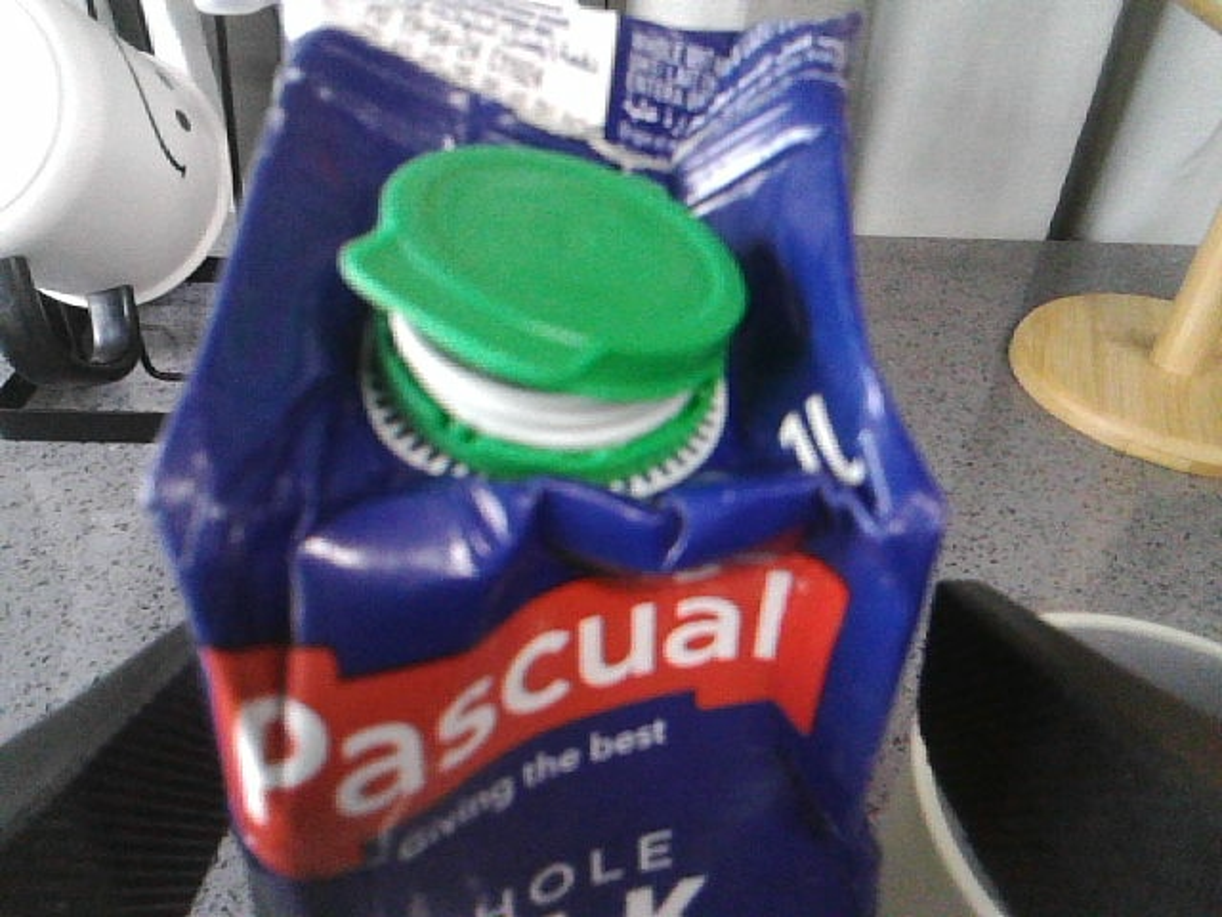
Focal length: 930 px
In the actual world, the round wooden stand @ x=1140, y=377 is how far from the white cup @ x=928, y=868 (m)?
0.310
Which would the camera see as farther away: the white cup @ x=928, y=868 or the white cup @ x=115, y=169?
white cup @ x=115, y=169
